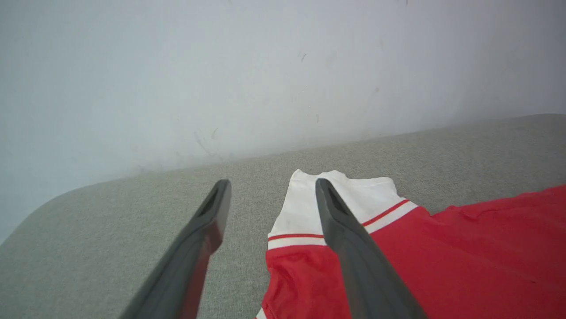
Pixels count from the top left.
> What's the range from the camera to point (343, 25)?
That's 37.1 cm.
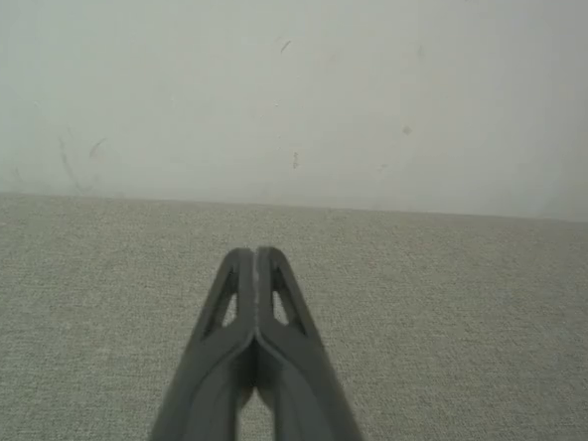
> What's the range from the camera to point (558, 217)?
That's 66.9 cm.
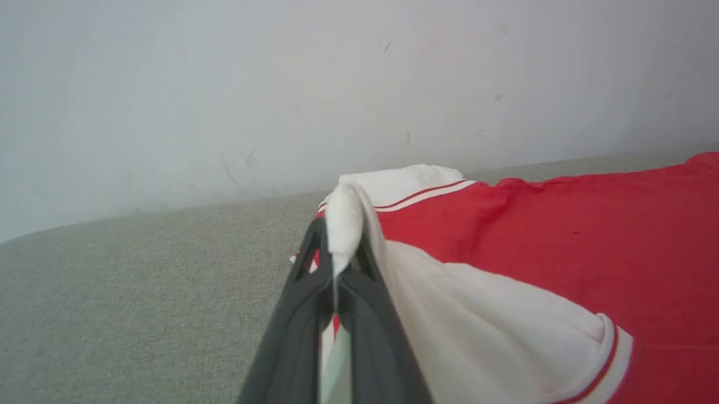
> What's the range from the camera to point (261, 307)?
That's 24.6 cm.
